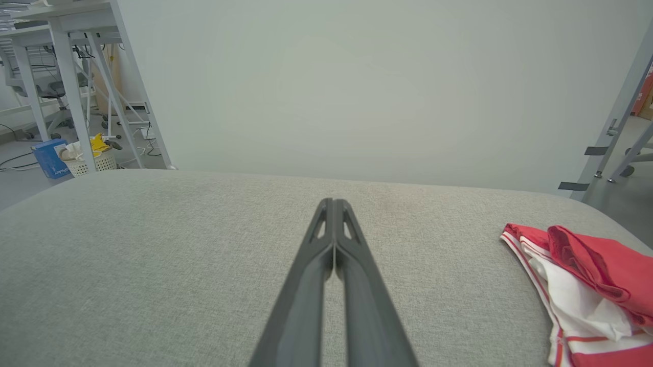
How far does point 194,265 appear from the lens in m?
0.285

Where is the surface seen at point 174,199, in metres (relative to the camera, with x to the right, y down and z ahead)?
(-0.255, 0.026, 0.415)

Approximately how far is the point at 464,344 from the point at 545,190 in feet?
1.948

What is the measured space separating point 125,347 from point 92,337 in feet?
0.129

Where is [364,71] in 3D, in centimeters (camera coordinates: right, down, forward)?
(8.7, -25.5, 56.9)

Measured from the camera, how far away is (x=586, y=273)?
22.2cm

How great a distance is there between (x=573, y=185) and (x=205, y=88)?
97.4 cm

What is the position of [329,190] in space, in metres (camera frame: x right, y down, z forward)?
(0.005, 0.013, 0.436)

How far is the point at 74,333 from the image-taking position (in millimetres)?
221

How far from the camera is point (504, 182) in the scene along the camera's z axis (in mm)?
618

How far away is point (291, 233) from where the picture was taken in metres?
0.327

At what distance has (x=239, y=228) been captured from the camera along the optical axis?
34.0 cm

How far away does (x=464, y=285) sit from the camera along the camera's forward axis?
9.96 inches

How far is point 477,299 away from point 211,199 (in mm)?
389

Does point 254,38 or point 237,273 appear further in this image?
point 254,38

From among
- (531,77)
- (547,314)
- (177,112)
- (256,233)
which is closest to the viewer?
(547,314)

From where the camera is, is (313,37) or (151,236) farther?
(313,37)

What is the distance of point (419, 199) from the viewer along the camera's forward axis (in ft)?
1.354

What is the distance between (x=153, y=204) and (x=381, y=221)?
0.366m

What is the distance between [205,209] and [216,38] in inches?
18.52

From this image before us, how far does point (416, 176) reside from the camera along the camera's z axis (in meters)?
0.666

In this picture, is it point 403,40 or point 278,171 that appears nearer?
point 403,40

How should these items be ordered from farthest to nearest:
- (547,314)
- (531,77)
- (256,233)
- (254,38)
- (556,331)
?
1. (254,38)
2. (531,77)
3. (256,233)
4. (547,314)
5. (556,331)
